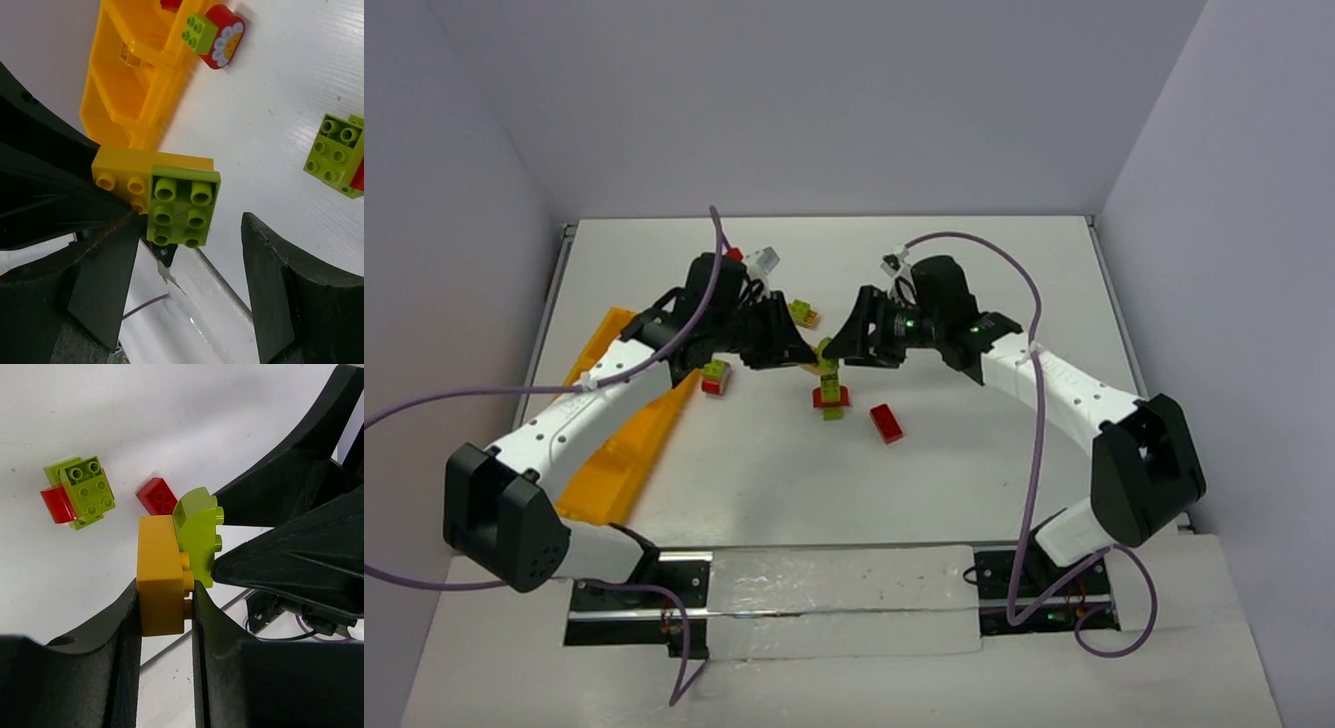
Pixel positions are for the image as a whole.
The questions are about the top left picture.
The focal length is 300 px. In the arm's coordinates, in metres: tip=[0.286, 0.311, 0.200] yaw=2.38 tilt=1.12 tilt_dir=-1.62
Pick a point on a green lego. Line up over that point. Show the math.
Green lego: pixel (183, 206)
Spot straight below the gripper: (352, 189)
Offset right in the image ≈ 0.005 m (measured parallel to the ground, though from here the point appears left of the landing spot)
Offset up in the image ≈ 0.008 m (measured parallel to the ground, though from here the point appears below the landing spot)
Image right, in the arm's axes = (cos(yaw), sin(yaw)) = (cos(2.38), sin(2.38)) = (-0.724, 0.690)
Image up, in the arm's axes = (-sin(yaw), cos(yaw)) = (-0.690, -0.724)
Move = offset right * image right + offset up * image up = 0.005 * (-0.724, 0.690) + 0.008 * (-0.690, -0.724) = (-0.009, -0.002) m
New position = tip + move = (0.286, 0.311) + (-0.009, -0.002) = (0.277, 0.309) m
Distance to move = sqrt((-0.009)^2 + (-0.002)^2) = 0.009 m
Already lined up (within 0.02 m)? 0.009 < 0.02, so yes
